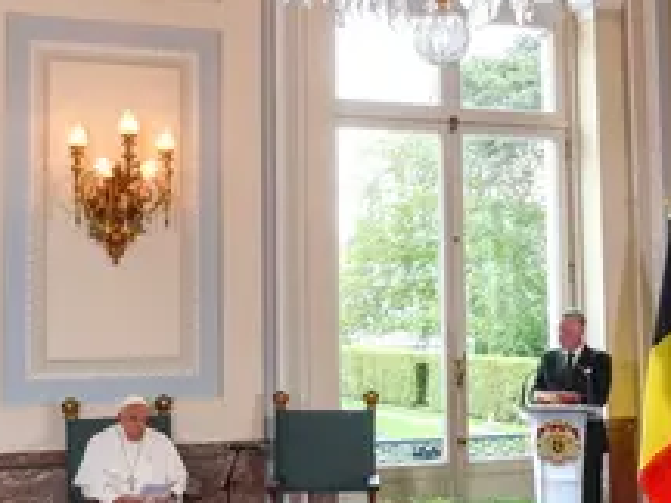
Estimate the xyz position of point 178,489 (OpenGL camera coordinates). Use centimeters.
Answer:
(-73, -110, -649)

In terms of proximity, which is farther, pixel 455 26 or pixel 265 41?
pixel 265 41

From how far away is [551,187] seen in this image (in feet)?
28.4

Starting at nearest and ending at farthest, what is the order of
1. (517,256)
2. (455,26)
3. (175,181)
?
1. (455,26)
2. (175,181)
3. (517,256)

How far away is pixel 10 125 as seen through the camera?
6.67 metres

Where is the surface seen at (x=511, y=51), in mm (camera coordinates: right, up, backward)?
(1079, 1240, -8610)

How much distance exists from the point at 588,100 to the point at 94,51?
3.25m

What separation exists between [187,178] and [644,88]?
10.1ft

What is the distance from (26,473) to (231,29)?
2472 millimetres

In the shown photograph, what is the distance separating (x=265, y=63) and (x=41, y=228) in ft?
4.98

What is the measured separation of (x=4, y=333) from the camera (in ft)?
21.7

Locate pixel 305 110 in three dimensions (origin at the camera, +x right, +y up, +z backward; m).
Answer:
(-0.16, 0.76, -7.43)

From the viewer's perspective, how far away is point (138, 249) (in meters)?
6.90

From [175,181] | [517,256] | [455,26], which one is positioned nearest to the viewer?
[455,26]

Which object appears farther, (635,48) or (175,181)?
(635,48)

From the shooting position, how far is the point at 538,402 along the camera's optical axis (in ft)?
22.8

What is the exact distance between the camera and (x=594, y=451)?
740 cm

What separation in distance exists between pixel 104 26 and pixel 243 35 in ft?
2.50

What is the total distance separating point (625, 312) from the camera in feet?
27.8

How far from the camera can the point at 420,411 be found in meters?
8.12

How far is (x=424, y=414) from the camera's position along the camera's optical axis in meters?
8.13

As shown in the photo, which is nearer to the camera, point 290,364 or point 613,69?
point 290,364

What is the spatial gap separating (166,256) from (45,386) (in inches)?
34.7
